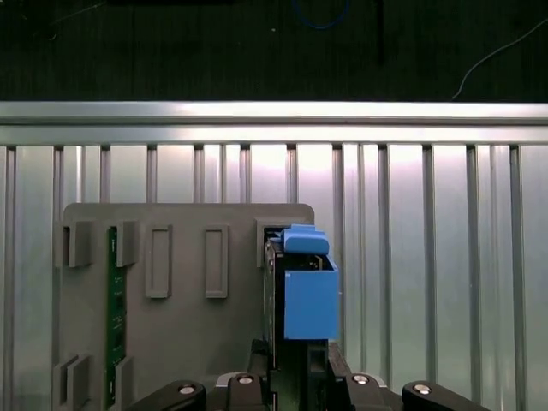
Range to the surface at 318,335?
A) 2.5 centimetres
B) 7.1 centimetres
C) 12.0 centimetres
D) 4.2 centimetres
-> C) 12.0 centimetres
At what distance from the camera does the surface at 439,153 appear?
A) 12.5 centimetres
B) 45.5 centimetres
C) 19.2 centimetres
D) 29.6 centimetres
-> D) 29.6 centimetres
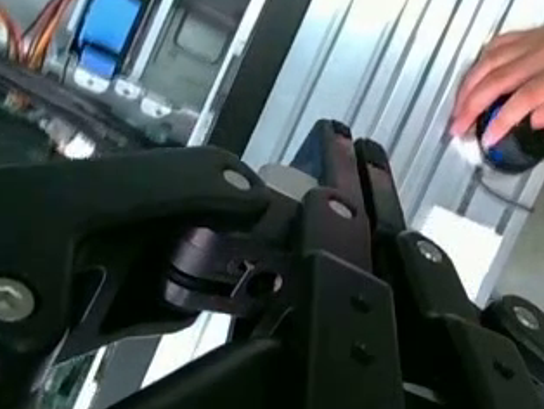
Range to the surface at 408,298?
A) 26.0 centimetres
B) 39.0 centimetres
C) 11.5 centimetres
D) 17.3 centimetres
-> C) 11.5 centimetres
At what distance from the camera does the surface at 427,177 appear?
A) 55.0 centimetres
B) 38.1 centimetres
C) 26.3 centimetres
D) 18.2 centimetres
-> A) 55.0 centimetres
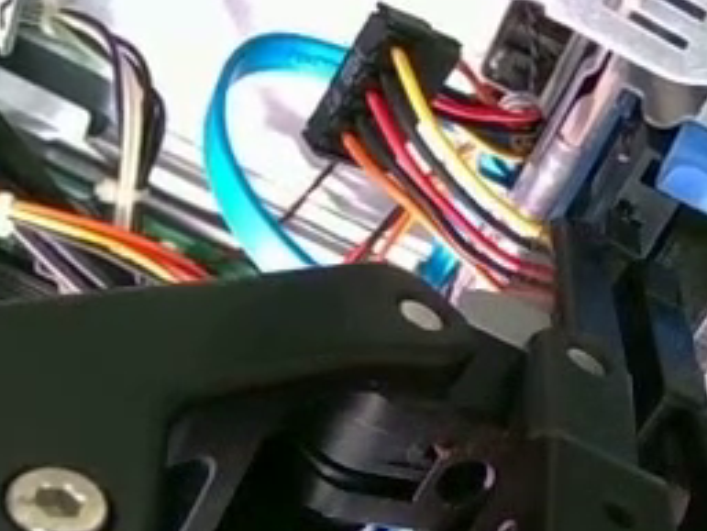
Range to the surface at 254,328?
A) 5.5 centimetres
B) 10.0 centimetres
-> B) 10.0 centimetres
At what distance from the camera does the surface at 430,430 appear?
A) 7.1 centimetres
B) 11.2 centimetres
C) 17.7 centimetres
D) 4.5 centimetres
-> B) 11.2 centimetres
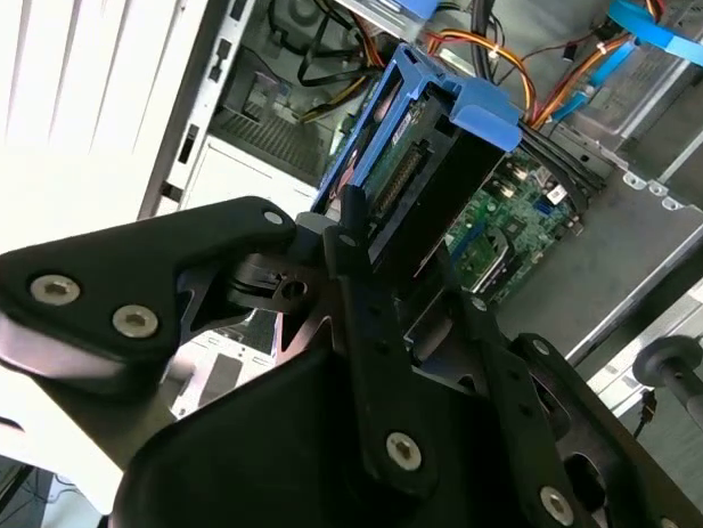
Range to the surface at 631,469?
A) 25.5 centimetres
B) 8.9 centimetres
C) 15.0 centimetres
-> B) 8.9 centimetres
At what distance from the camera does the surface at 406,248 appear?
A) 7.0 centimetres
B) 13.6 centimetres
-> B) 13.6 centimetres
